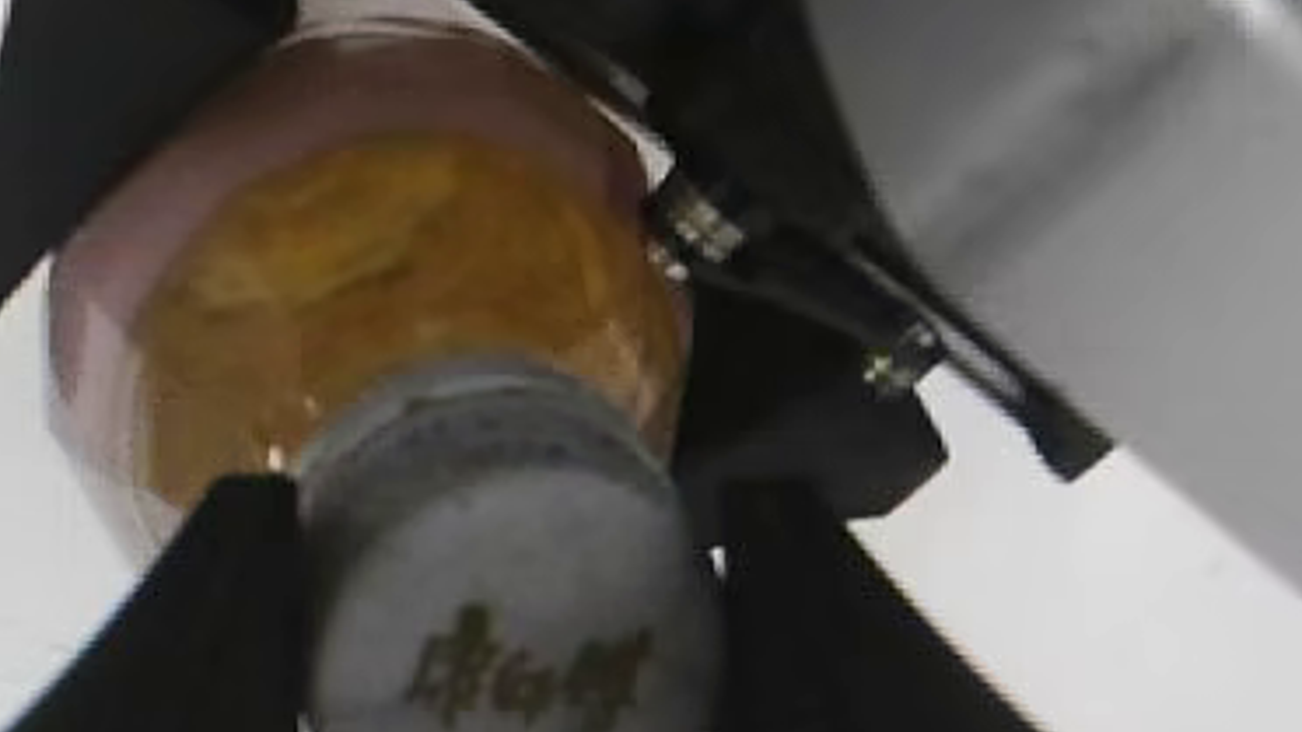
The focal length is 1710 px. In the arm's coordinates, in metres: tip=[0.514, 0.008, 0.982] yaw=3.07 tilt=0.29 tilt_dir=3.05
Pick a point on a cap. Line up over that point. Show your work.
Cap: at (509, 653)
Spot straight below the gripper: (517, 615)
Offset right in the image ≈ -0.002 m
Offset up in the image ≈ 0.001 m
Image right, in the arm's axes = (cos(yaw), sin(yaw)) = (cos(3.07), sin(3.07)) = (-0.997, 0.072)
Image up, in the arm's axes = (-sin(yaw), cos(yaw)) = (-0.072, -0.997)
Move = offset right × image right + offset up × image up = -0.002 × (-0.997, 0.072) + 0.001 × (-0.072, -0.997) = (0.002, -0.001) m
New position = tip + move = (0.514, 0.008) + (0.002, -0.001) = (0.516, 0.007) m
Distance to move = √(0.002² + (-0.001)²) = 0.002 m
Lined up to begin with (within 0.02 m)? 0.002 < 0.02, so yes
